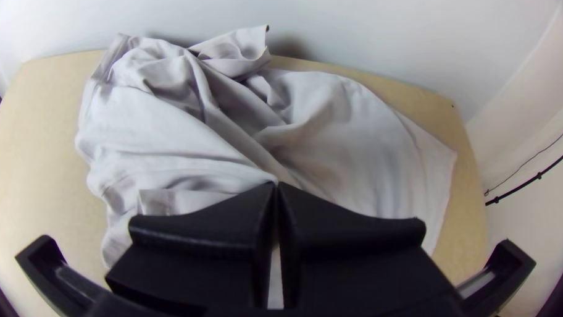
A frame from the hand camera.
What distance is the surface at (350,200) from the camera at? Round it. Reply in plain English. The depth is 21 cm.
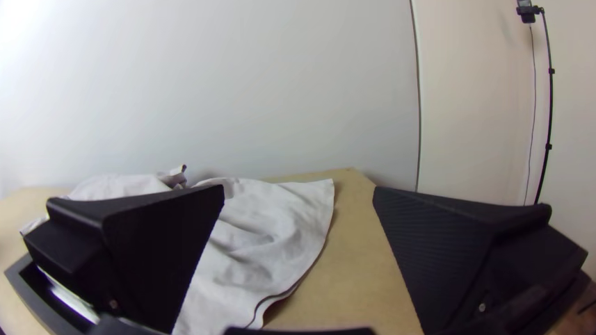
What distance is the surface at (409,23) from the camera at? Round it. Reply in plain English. The depth is 55 cm.
